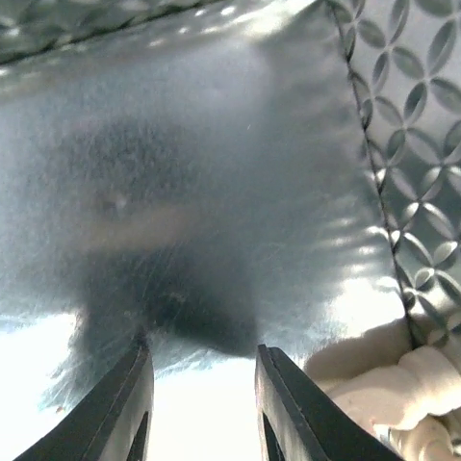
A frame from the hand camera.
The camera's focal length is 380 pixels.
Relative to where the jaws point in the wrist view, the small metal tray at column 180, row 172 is 45 millimetres up.
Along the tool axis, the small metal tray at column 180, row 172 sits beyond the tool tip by 21 millimetres.
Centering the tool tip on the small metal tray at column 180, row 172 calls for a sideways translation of 6 millimetres left.
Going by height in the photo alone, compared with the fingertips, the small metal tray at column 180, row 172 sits higher.
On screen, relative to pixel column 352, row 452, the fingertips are higher.
